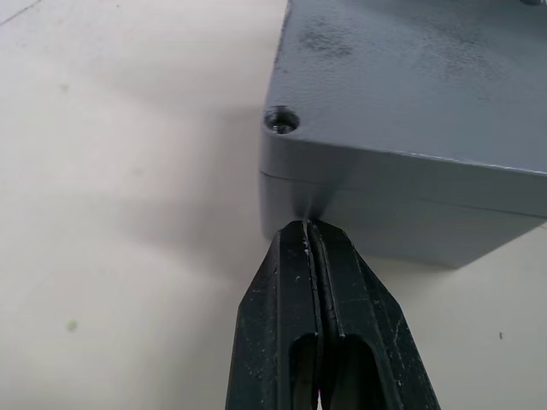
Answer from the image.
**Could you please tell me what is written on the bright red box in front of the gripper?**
The box in front of the gripper is actually grey rather than red, and no writing can be seen on it.

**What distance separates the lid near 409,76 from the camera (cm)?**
~7.9 cm.

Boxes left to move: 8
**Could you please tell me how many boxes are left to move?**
8 boxes

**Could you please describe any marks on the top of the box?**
The top has some dark, smudgy scuff marks on it.

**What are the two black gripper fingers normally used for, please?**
They are normally used for grasping and holding objects.

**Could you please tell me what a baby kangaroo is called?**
A joey

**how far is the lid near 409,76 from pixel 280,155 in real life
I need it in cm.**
~3.8 cm.

